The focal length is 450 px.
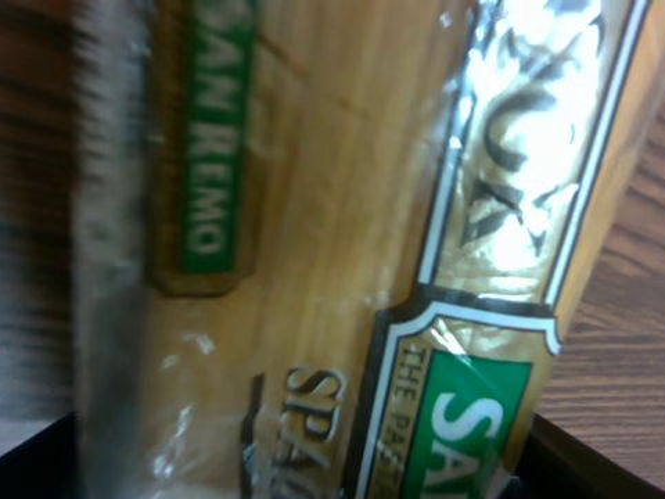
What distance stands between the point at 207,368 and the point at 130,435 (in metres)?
0.016

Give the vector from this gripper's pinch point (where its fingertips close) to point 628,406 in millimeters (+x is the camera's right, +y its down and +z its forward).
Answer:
(112, 22, 72)

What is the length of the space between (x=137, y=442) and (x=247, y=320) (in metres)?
0.025

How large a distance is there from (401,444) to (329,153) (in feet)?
0.139

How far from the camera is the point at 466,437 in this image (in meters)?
0.066

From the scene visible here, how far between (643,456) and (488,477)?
0.515 ft

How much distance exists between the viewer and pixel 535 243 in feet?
0.211

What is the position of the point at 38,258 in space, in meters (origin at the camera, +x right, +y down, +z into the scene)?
(-0.055, 0.002, 0.080)

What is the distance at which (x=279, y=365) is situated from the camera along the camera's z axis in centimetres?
6.4

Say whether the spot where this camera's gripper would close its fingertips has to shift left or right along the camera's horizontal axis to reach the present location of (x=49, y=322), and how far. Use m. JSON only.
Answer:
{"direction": "left", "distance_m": 0.050}

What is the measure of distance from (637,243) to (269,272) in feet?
0.405

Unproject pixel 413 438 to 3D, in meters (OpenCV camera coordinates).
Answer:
(0.011, 0.027, 0.065)

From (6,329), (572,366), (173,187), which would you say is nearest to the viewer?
(173,187)

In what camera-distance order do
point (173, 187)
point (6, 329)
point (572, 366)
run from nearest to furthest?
point (173, 187) → point (6, 329) → point (572, 366)

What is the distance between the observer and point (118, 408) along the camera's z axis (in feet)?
0.216

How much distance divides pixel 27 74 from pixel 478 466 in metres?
0.094

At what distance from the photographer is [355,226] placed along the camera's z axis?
61mm

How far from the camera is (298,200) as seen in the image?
0.061 m

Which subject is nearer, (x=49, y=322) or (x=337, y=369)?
(x=337, y=369)

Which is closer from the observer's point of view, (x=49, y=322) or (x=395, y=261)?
(x=395, y=261)

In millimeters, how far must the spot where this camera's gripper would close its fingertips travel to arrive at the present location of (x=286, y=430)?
30

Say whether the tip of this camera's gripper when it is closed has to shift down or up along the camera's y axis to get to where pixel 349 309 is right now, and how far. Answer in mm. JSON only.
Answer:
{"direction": "up", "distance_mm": 26}

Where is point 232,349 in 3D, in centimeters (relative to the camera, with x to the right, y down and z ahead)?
(-1.4, 1.4, 6.3)

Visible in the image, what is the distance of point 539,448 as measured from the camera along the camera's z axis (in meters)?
0.070

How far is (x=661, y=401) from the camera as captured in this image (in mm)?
172

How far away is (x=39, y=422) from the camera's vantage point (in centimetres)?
9.1
